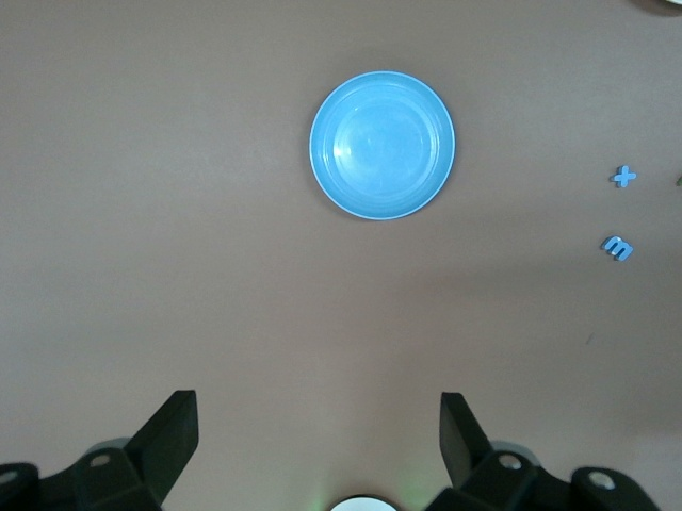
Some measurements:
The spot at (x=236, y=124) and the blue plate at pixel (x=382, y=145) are 21 cm apart.
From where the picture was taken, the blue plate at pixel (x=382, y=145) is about 58 cm away.
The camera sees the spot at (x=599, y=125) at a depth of 57 cm.
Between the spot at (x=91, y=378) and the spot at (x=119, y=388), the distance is 5 cm.
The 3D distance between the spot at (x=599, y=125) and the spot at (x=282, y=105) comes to 44 cm.
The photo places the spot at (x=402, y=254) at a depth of 62 cm.
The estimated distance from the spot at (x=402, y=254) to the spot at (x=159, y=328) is 40 cm.
